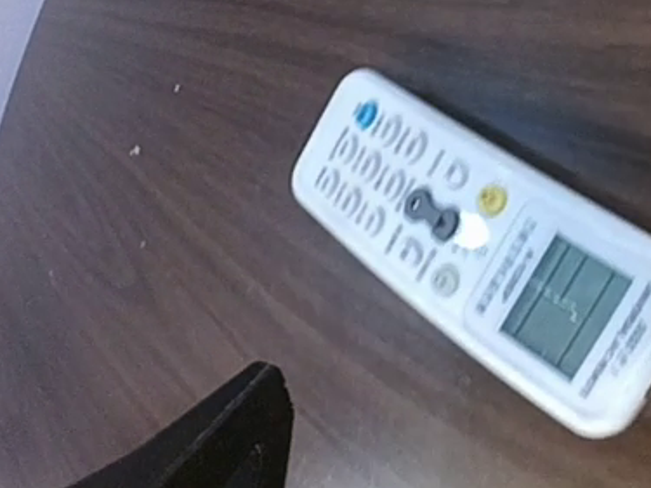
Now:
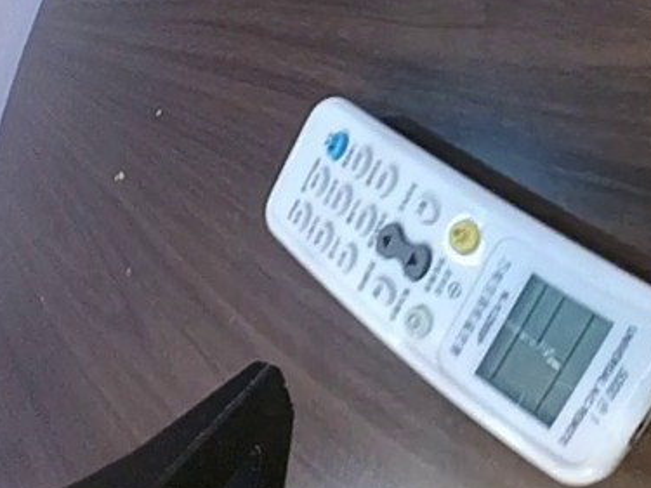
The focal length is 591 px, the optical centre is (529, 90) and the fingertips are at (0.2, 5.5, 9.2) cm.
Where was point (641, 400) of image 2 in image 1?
out of view
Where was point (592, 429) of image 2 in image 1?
[612, 381]
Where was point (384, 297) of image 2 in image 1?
[411, 259]
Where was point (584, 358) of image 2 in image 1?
[605, 313]
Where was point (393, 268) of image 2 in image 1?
[420, 230]
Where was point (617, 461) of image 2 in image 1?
[633, 413]
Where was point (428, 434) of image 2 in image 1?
[447, 395]
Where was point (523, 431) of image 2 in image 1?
[545, 384]
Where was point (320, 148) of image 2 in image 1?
[348, 117]
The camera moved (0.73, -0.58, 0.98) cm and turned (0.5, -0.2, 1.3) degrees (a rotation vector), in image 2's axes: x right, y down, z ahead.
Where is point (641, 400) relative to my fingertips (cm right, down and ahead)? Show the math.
Same point in image 1: out of view, so can't triangulate
Depth ≈ 11.1 cm
Right of the camera ≈ 2.4 cm
Down from the camera ≈ 6.5 cm
Offset = (right, down, depth) − fingertips = (2.4, 6.5, 11.1) − (0.2, 5.5, 9.2) = (2.2, 1.0, 1.9) cm
Between the fingers? maybe
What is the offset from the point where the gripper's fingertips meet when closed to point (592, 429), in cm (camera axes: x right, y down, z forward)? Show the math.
Same point in image 1: (612, 381)
Lens distortion: too large to triangulate
Depth ≈ 11.2 cm
Right of the camera ≈ 1.4 cm
Down from the camera ≈ 7.3 cm
Offset = (right, down, depth) − fingertips = (1.4, 7.3, 11.2) − (0.2, 5.5, 9.2) = (1.2, 1.8, 2.0) cm
Between the fingers? no
